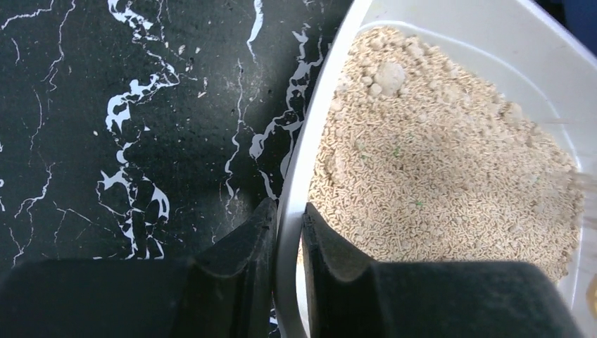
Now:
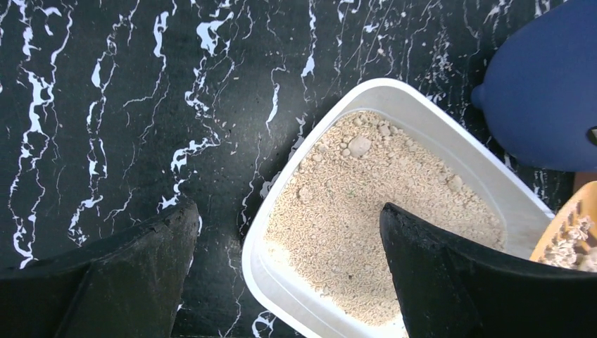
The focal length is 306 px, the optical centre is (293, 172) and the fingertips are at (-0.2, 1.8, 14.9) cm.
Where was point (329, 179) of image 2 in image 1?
[357, 138]
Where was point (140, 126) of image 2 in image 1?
[41, 61]
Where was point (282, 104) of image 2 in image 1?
[270, 11]
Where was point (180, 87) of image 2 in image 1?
out of view
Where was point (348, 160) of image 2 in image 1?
[381, 101]
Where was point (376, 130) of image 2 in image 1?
[403, 53]
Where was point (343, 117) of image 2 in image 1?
[357, 38]
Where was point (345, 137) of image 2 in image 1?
[365, 69]
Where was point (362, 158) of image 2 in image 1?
[401, 94]
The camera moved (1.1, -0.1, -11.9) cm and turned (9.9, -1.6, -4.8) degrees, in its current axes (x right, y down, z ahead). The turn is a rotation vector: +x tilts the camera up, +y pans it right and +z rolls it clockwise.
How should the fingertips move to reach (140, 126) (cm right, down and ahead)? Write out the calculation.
Same point in image 1: (41, 61)
Lens distortion: small
With the camera's turn undone = (41, 61) rotated by (-9.9, 1.6, 4.8) degrees = (74, 101)
Disparity in x = 74 - 140 = -66 px
Pixels from centre = 74 - 293 = -219 px
Depth = (focal length * move right - pixels from centre * move ahead) / disparity = (306 * 1.1 - (-219) * (-11.9)) / (-66) = (336.6 - 2606.1) / (-66) = -2269.5 / (-66) = 34.4 cm
Right of the camera = (x - centre x) * depth / focal length = (140 - 293) * 34.4 / 306 = -17.2 cm
Down from the camera = (y - centre y) * depth / focal length = (126 - 172) * 34.4 / 306 = -5.2 cm
From the fingertips = (right, down, depth) - fingertips = (-17.2, -5.2, 34.4) - (-0.2, 1.8, 14.9) = (-17.0, -7.0, 19.5) cm
If I closed now, would that point be between the fingertips? no
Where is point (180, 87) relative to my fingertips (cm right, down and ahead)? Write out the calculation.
Same point in image 1: out of view, so can't triangulate
Depth ≈ 35.0 cm
Right of the camera = (x - centre x) * depth / focal length = (180 - 293) * 35.0 / 306 = -12.9 cm
Down from the camera = (y - centre y) * depth / focal length = (87 - 172) * 35.0 / 306 = -9.7 cm
From the fingertips = (right, down, depth) - fingertips = (-12.9, -9.7, 35.0) - (-0.2, 1.8, 14.9) = (-12.7, -11.5, 20.1) cm
If I closed now, would that point be between the fingertips? no
